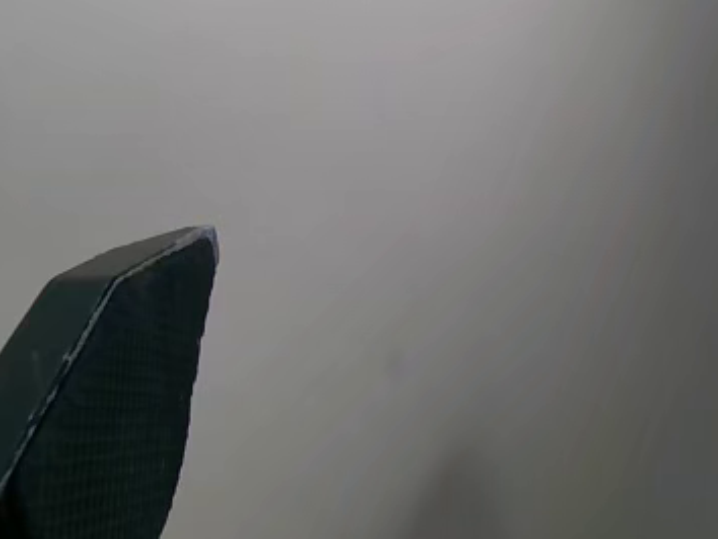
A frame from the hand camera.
| the surface at (410,278) camera distance | 16cm. |
| the surface at (520,114) depth from viewpoint | 18cm. |
| the surface at (408,254) z-depth | 16cm. |
| distance the surface at (410,278) to the surface at (520,114) | 5cm. |
